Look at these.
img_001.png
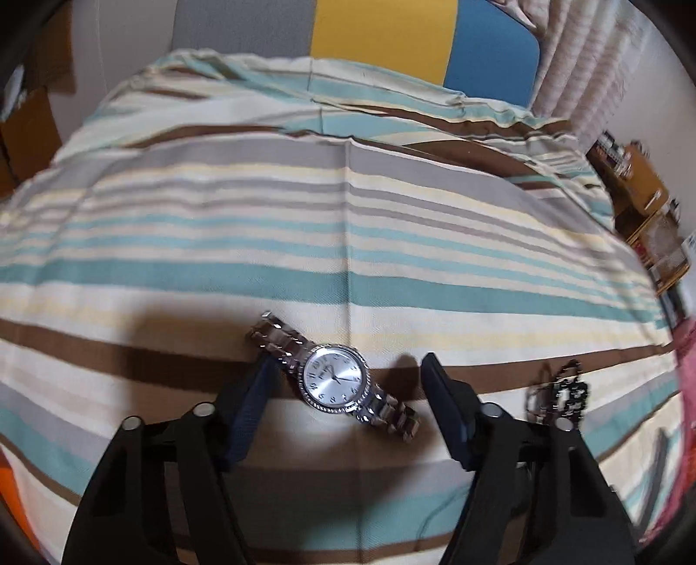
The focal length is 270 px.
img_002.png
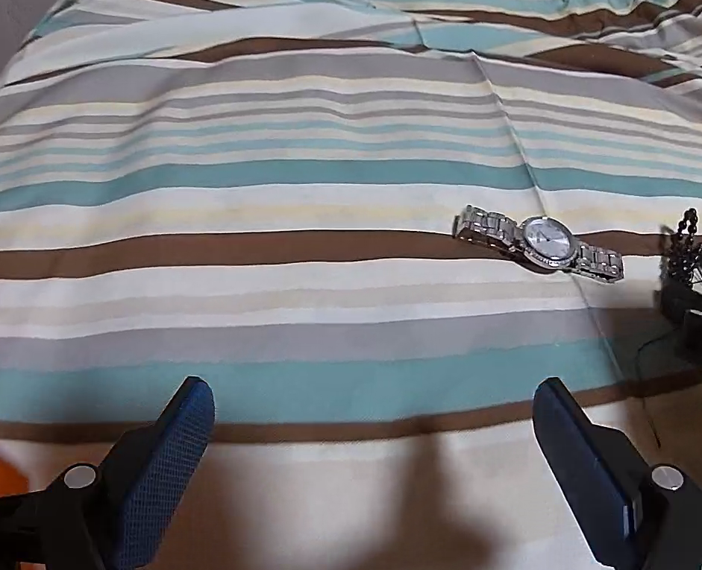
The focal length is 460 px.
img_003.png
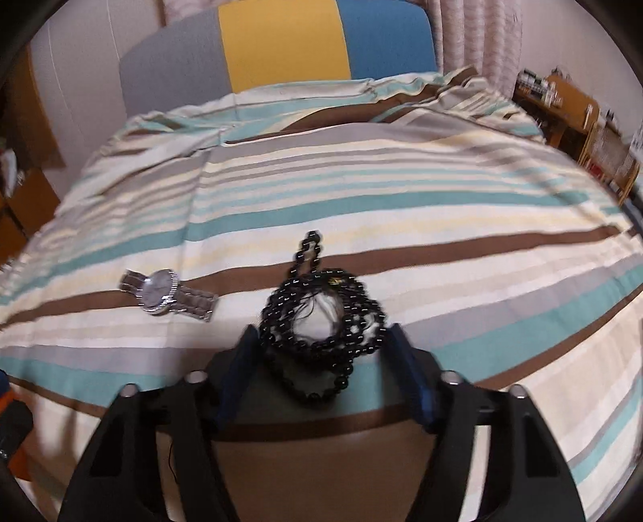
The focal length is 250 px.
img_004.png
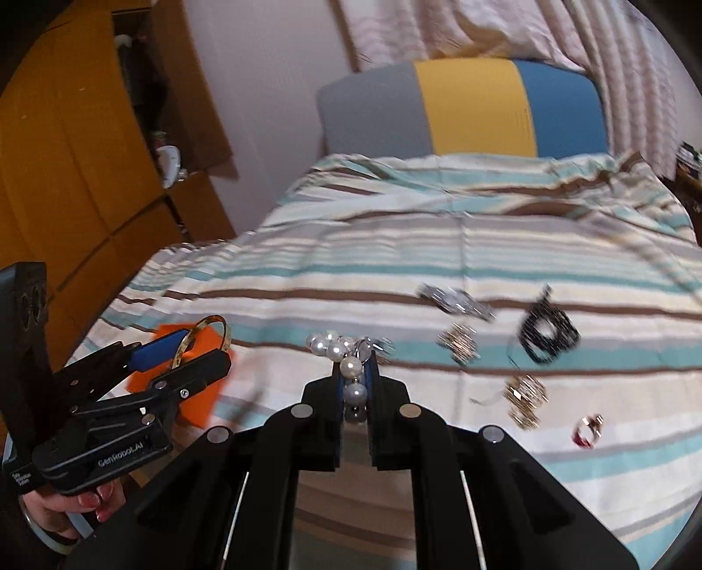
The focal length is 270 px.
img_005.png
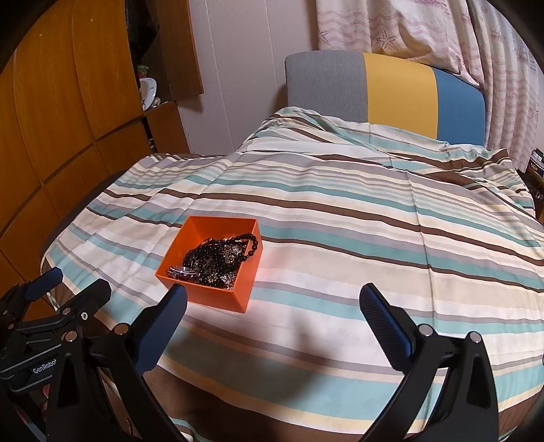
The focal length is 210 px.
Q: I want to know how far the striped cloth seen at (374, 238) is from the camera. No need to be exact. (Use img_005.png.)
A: 29 centimetres
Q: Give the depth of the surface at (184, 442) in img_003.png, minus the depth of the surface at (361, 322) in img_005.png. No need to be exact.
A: -15 centimetres
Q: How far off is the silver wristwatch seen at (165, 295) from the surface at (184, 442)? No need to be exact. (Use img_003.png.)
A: 11 centimetres
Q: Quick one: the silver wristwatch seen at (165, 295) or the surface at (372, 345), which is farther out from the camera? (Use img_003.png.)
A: the silver wristwatch seen at (165, 295)
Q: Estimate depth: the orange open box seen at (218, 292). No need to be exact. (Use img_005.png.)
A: 20 centimetres
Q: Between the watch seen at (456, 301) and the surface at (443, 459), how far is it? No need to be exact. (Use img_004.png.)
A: 23 centimetres
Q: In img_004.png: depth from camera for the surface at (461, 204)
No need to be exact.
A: 46 centimetres
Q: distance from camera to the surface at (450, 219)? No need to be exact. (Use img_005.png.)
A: 30 centimetres
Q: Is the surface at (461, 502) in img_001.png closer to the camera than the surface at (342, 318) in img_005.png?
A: yep
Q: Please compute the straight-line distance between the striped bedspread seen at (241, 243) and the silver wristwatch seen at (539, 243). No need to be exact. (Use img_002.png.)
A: 14 centimetres
